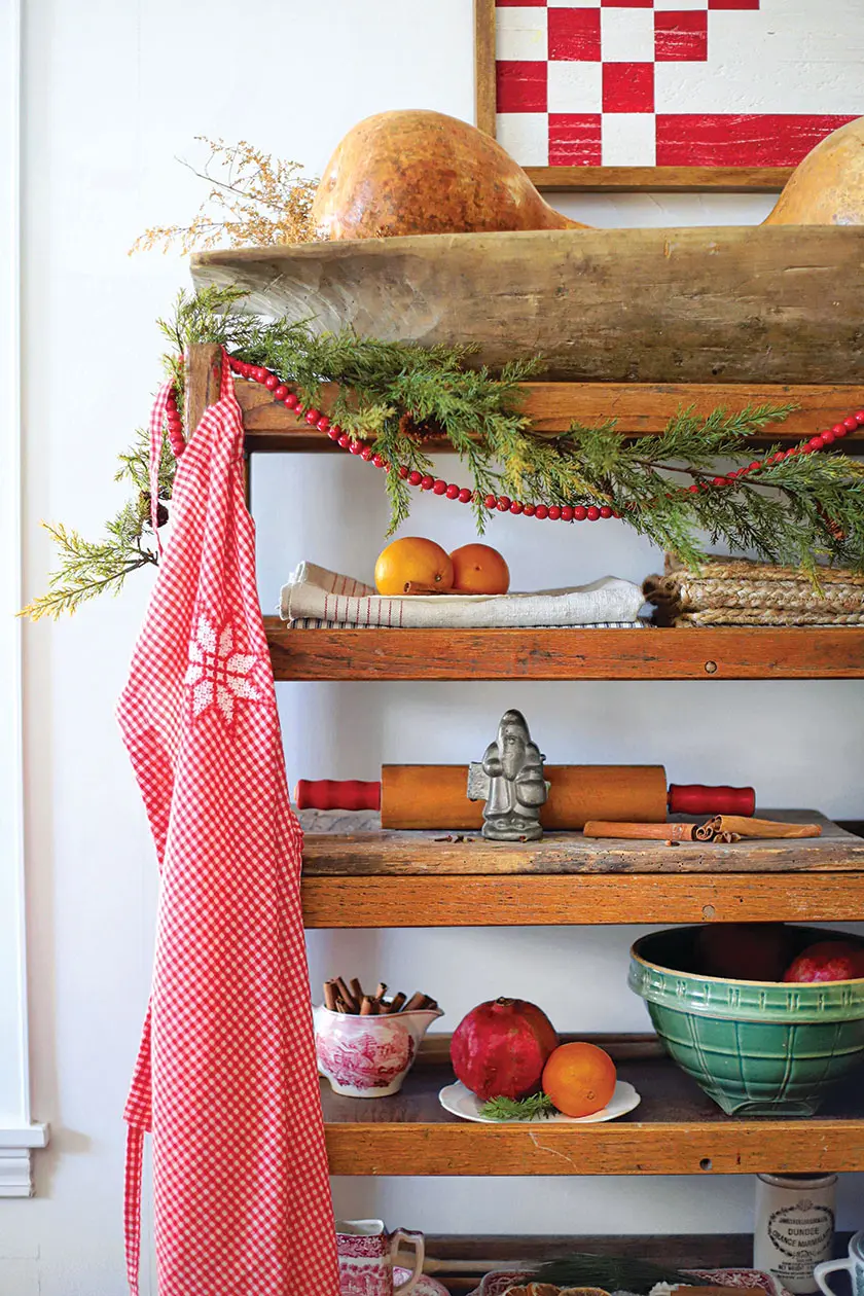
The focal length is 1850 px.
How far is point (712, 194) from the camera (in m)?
2.038
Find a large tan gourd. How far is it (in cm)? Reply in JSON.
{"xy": [426, 182], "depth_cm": 166.2}
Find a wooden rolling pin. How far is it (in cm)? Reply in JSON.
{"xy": [560, 807], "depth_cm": 179.5}
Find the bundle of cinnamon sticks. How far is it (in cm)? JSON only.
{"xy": [370, 1002], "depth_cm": 183.1}
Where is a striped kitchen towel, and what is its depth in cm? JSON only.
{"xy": [453, 609], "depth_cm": 174.3}
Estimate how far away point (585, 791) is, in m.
1.796
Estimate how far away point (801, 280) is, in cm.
167.2
